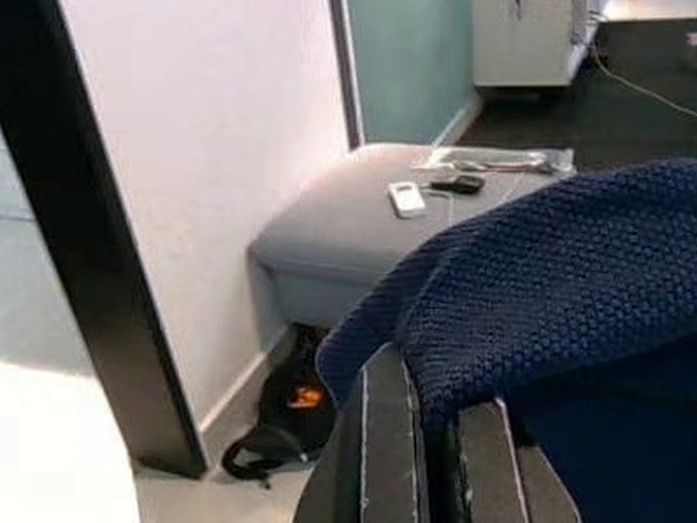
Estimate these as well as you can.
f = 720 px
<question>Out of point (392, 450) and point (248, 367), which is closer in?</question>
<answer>Point (392, 450).</answer>
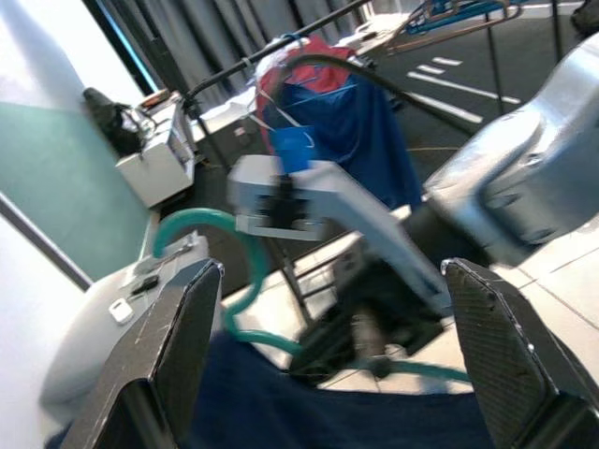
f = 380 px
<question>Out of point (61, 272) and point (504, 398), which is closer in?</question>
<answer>Point (504, 398).</answer>
